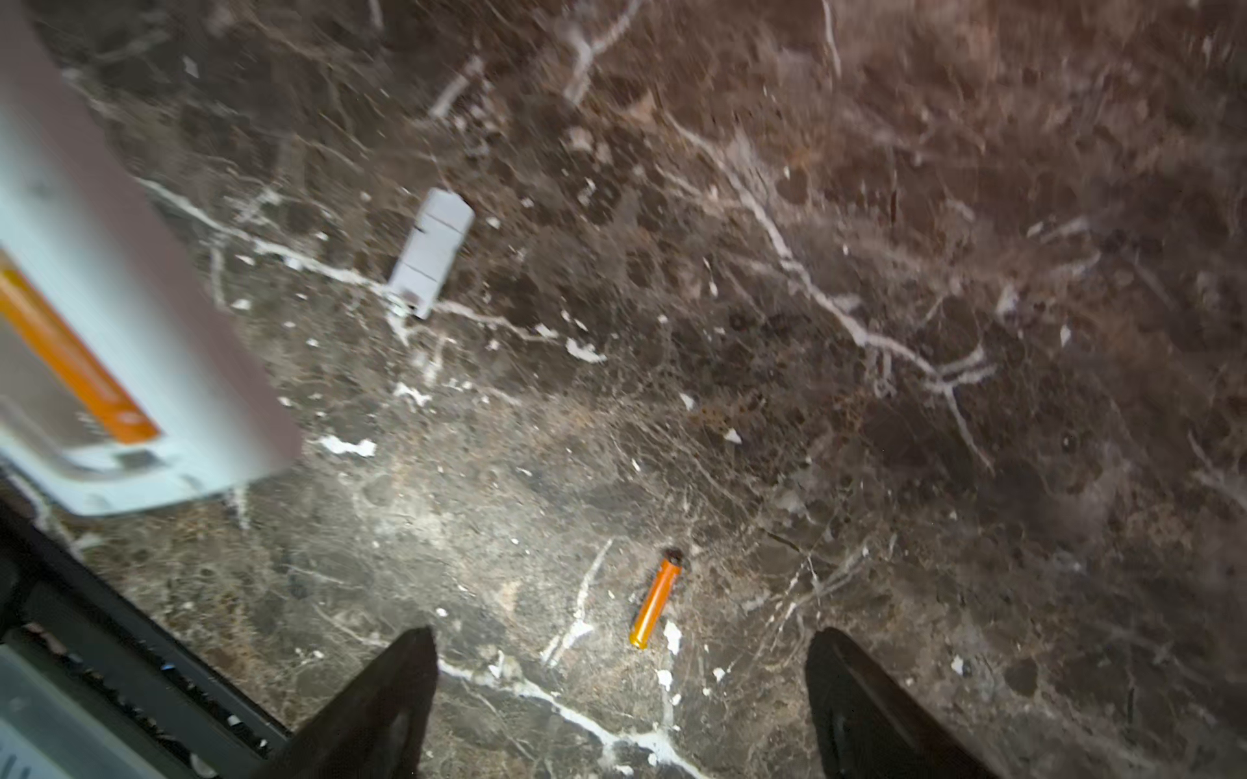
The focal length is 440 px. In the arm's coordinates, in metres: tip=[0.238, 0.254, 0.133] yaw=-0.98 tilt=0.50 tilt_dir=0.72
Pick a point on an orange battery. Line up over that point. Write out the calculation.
Orange battery: at (651, 609)
Going straight down, the gripper lands at: (631, 516)
Error right in the image ≈ 0.010 m
Error up in the image ≈ -0.041 m
Image right, in the arm's axes = (cos(yaw), sin(yaw)) = (cos(-0.98), sin(-0.98)) = (0.557, -0.830)
Image up, in the arm's axes = (-sin(yaw), cos(yaw)) = (0.830, 0.557)
Move = error right * image right + error up * image up = 0.010 * (0.557, -0.830) + (-0.041) * (0.830, 0.557) = (-0.028, -0.031) m
New position = tip + move = (0.238, 0.254) + (-0.028, -0.031) = (0.210, 0.223) m
Distance to move = sqrt((-0.028)^2 + (-0.031)^2) = 0.042 m
Already lined up (within 0.02 m)? 0.042 >= 0.02, so no
